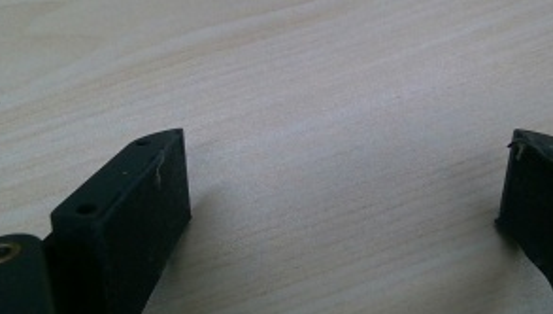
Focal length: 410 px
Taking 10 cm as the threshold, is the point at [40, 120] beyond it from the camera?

Yes.

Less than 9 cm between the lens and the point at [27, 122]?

No.

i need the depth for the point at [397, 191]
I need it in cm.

Approx. 11.1 cm.

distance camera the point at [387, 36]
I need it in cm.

Approx. 13.1 cm.

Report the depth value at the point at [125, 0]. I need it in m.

Approx. 0.146 m.

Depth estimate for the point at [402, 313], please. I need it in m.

Approx. 0.099 m.

